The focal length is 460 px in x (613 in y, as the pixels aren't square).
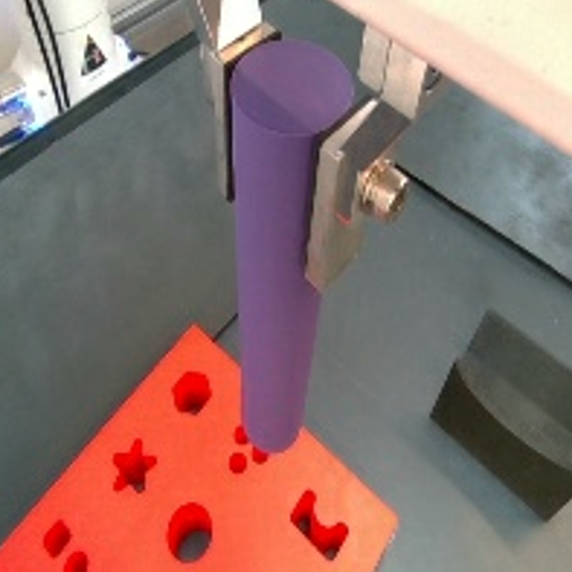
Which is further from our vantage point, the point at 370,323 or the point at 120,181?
the point at 370,323

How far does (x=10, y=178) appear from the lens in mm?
379

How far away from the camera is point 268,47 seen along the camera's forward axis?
0.477 ft

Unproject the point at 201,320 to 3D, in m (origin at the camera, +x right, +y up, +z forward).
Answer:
(-0.091, -0.028, 0.483)

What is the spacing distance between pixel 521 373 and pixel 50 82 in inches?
22.85

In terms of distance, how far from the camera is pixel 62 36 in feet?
1.746

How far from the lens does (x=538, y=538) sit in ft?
1.347

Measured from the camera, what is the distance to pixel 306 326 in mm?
191

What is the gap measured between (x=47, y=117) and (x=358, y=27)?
1.401 feet

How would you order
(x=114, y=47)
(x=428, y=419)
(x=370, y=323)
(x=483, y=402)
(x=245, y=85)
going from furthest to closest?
(x=114, y=47) > (x=370, y=323) > (x=428, y=419) > (x=483, y=402) > (x=245, y=85)

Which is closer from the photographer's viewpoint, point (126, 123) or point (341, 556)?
point (341, 556)

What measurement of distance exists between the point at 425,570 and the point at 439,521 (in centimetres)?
3.8

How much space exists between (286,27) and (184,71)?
14.8 centimetres

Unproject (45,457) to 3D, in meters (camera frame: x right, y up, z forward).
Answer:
(-0.215, -0.115, 0.387)

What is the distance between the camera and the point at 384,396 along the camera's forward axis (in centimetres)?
47.5

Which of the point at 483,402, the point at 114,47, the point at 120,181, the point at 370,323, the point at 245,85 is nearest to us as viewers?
the point at 245,85

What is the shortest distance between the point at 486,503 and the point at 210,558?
25.6 cm

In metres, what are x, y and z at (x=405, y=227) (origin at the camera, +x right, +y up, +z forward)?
(0.153, 0.056, 0.600)

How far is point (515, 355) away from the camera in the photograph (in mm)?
479

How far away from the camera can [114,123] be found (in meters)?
0.433

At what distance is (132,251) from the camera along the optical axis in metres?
0.440

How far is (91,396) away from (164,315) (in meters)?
0.092

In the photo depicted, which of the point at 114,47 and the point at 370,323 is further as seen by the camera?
the point at 114,47
